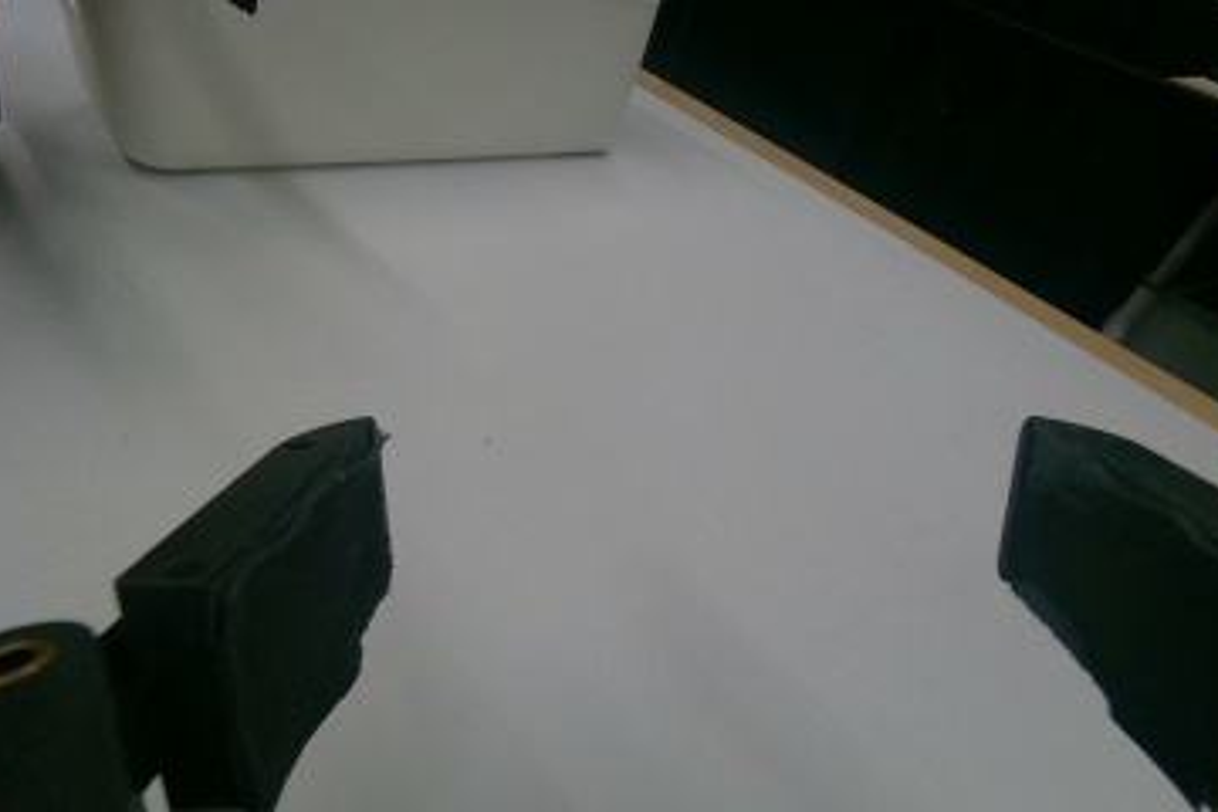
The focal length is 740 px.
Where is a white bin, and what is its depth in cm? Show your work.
Location: (370, 79)
Edges: (89, 86), (630, 86)
Size in the image = 630 - 89 = 541 px
True size: about 26.0 cm
Depth = focal length * true size / size in the image = 740 * 26.0 / 541 = 35.6 cm
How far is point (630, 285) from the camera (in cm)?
34.1
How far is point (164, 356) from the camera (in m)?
0.230
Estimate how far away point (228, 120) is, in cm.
30.9
